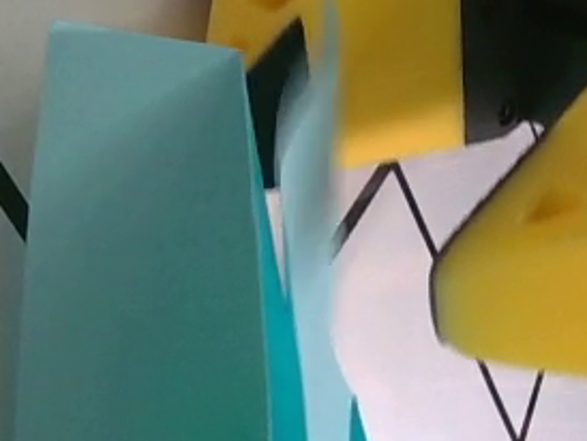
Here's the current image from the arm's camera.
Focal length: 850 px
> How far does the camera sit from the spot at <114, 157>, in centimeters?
Roughly 10.2 cm
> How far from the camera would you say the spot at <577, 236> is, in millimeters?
Roughly 87 mm
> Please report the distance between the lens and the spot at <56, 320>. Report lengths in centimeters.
Roughly 10.4 cm
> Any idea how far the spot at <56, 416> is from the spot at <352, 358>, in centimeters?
Roughly 8.6 cm
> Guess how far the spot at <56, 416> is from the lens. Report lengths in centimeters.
Roughly 10.4 cm
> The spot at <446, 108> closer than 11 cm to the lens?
Nope
